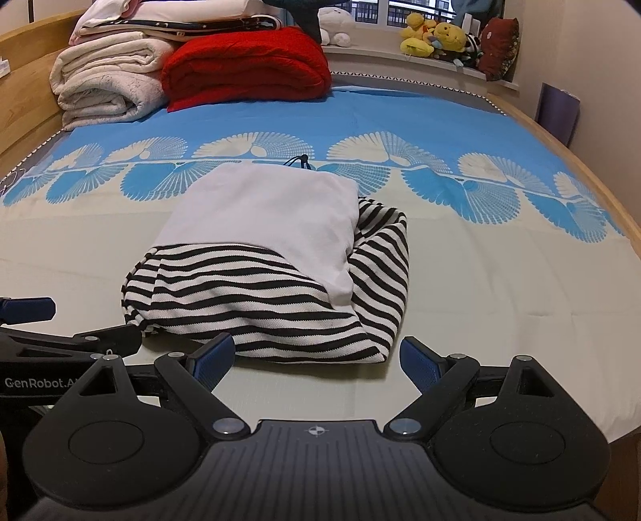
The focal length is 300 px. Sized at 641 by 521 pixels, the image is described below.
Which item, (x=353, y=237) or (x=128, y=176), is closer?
(x=353, y=237)

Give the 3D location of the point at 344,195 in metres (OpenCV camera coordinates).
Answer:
(0.033, -0.094, 0.375)

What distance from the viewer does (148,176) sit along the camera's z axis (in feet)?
1.762

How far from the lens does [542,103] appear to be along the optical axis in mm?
922

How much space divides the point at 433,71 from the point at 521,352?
1.384 meters

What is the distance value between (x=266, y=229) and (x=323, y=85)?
75.9cm

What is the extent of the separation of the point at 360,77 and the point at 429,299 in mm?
1216

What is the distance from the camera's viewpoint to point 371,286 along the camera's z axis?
31.1cm

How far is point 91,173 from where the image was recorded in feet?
1.866

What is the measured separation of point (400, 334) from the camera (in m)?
0.303

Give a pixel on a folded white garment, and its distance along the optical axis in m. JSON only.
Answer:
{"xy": [268, 209], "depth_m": 0.337}

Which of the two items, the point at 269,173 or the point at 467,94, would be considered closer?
the point at 269,173

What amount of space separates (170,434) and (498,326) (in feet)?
1.175

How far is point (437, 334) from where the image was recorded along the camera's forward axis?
30.3 centimetres

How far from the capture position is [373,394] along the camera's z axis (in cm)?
26.0

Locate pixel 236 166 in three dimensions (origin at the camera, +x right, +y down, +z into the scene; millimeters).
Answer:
(-110, -136, 373)

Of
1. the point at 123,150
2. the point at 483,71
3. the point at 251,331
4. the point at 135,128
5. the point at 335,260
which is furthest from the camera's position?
the point at 483,71

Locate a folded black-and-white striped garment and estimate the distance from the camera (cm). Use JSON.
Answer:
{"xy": [264, 304], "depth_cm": 25.9}

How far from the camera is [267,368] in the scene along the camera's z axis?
274 mm
